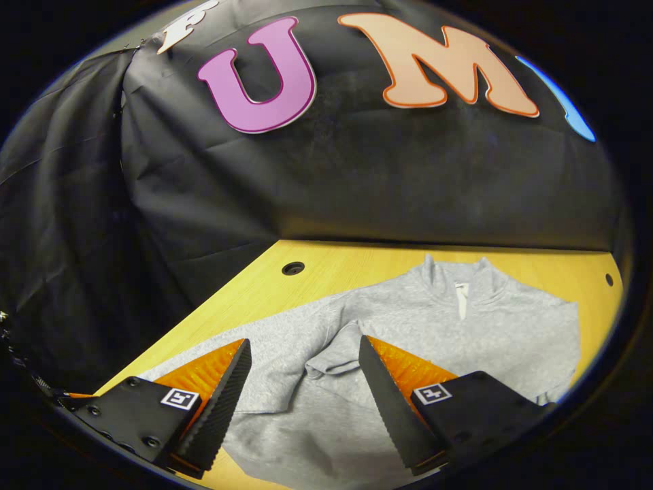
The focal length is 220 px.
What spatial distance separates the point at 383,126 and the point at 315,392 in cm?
47.2

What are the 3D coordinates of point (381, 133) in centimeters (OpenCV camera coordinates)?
(10.6, -23.1, 34.7)

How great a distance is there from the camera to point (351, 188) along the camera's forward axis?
434 mm

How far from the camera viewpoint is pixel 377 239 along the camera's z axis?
18.99 inches

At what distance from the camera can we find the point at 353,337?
10.20 inches

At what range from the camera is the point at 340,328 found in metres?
0.282

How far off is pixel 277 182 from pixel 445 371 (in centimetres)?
48.4

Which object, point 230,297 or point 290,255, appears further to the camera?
point 290,255

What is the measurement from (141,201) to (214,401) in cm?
71.2

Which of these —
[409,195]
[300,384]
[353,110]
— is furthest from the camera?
[409,195]

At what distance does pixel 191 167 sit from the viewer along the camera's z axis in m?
0.439

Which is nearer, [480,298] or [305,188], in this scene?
[480,298]

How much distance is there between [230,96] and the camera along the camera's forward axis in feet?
1.125

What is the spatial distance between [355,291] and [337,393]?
0.593 ft

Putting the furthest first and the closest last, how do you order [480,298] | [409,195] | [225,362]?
[409,195] > [480,298] > [225,362]

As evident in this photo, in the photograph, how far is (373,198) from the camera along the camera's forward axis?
42.8cm

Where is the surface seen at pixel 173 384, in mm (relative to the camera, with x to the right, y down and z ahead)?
(-73, 78, 65)

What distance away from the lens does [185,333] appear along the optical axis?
0.997 ft

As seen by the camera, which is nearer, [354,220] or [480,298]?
[480,298]

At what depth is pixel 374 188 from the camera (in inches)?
16.35

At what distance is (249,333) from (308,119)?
1.480 ft

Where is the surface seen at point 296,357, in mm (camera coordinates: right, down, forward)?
(-33, 150, 224)

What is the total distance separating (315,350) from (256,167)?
0.426 m
